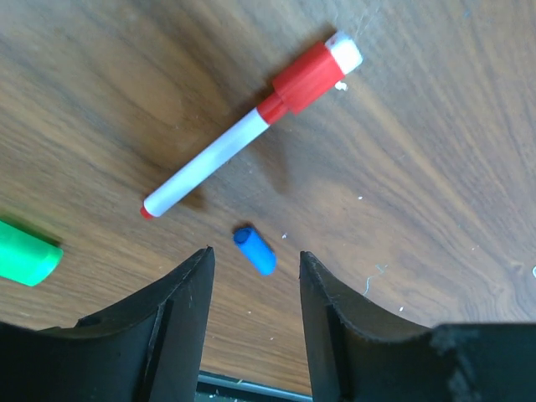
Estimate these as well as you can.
If the green cap at (28, 259) were in the middle of the frame, which direction, left or right, would the camera turn to put the blue cap at (248, 240) there instead?
1: left
2: right
Answer: 2
Pushing the green cap at (28, 259) in a straight line until it touches the blue cap at (248, 240): which way does the green cap at (28, 259) travel in the camera's view, left or right?
1: left
2: right
Answer: 2
